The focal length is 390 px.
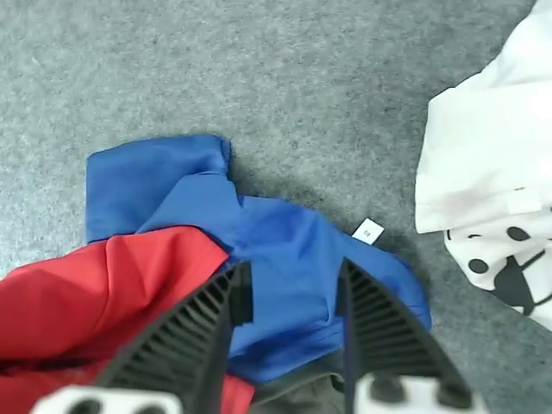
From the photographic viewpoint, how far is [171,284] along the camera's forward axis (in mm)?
261

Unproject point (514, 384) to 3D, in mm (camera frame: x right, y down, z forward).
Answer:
(160, 117, 258)

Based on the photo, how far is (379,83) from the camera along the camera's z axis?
0.28 m

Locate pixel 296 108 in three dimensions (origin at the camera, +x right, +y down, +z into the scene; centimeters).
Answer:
(1.7, -7.6, 29.5)

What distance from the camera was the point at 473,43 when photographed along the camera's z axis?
0.27m

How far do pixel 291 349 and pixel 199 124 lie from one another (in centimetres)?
18.3

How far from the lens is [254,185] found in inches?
11.75

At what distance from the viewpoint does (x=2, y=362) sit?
18.8cm

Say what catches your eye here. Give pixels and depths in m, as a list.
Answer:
- blue shirt (285,242): 0.271 m
- red shirt (103,293): 0.225 m

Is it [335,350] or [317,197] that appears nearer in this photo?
[335,350]

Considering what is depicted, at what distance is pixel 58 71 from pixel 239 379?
0.29 meters

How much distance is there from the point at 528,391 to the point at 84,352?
0.28m

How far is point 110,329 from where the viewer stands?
23.1 cm

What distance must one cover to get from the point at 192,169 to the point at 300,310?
0.13 m

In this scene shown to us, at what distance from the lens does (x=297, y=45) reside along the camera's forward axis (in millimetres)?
298

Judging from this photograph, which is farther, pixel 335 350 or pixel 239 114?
pixel 239 114

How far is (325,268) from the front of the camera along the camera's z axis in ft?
0.85
